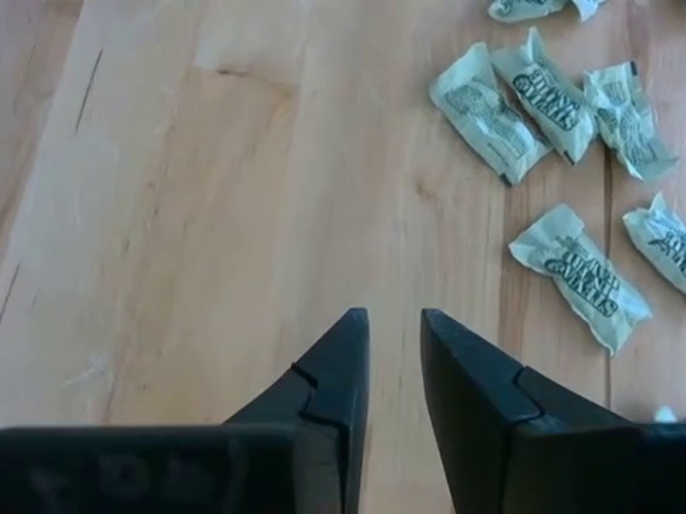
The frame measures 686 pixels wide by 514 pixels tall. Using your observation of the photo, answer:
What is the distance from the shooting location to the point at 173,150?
6.95 inches

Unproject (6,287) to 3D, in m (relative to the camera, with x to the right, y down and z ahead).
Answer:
(-0.114, 0.010, 0.160)

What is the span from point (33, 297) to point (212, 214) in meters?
0.065

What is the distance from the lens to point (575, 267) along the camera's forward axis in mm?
176

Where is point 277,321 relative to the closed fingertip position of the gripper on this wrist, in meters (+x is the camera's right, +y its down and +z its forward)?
(-0.037, 0.005, 0.057)

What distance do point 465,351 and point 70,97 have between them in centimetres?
17.4

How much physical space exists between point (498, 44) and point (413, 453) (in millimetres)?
171

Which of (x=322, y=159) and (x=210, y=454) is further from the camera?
(x=322, y=159)

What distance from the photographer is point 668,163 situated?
0.622 ft

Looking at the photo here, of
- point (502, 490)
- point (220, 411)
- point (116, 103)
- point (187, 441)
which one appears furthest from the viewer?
point (116, 103)

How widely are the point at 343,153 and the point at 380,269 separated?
0.157 feet

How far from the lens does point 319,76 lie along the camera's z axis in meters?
0.189

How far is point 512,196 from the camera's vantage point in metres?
0.185

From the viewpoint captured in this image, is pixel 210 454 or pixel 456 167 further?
pixel 456 167

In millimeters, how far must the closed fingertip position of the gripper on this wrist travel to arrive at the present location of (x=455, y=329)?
17

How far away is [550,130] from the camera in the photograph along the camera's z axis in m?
0.185

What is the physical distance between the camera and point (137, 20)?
0.187 metres

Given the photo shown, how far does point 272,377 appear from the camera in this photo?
0.162 meters

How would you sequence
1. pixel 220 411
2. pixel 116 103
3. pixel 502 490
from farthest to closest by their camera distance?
pixel 116 103 > pixel 220 411 > pixel 502 490

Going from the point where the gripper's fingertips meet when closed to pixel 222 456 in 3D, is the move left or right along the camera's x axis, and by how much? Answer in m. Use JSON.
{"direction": "left", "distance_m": 0.023}

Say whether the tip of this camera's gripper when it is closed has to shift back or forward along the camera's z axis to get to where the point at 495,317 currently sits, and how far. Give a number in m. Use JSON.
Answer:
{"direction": "forward", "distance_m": 0.065}

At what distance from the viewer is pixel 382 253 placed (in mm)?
175

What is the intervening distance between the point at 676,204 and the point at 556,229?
0.059 meters

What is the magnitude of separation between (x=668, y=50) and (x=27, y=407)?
0.296 m

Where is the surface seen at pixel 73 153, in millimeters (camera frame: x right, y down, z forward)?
(-98, -38, 173)

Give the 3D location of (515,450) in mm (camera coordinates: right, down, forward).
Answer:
(23, 26, 62)

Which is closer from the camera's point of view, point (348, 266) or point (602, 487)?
point (602, 487)
